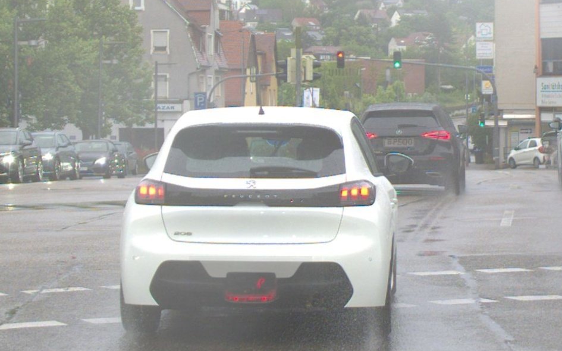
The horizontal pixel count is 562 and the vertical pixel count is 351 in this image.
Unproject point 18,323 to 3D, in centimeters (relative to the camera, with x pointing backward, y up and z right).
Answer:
(-1350, -98, -173)

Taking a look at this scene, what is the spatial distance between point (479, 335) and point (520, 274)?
15.1ft

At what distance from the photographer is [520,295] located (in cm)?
1594

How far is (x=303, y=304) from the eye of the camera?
465 inches

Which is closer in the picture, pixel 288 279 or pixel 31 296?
pixel 288 279

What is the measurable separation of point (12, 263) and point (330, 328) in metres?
7.49

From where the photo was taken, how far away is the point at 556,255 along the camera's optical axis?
63.3 feet

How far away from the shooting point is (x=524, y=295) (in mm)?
15656

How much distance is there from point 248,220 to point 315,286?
55 centimetres

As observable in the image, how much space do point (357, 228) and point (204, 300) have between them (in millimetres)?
982

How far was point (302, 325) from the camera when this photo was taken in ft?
38.6

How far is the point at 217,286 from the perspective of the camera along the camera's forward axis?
463 inches

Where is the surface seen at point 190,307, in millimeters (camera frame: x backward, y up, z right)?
(-11791, -760, -522)

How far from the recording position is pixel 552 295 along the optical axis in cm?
1576

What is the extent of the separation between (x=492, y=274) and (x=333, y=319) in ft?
19.0

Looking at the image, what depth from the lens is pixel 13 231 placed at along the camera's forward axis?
2351 centimetres

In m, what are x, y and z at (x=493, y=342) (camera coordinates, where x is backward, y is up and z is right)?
(-12.72, -1.04, 1.32)

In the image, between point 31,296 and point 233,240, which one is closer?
point 233,240

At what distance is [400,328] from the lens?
11872mm

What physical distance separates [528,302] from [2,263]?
17.6 feet
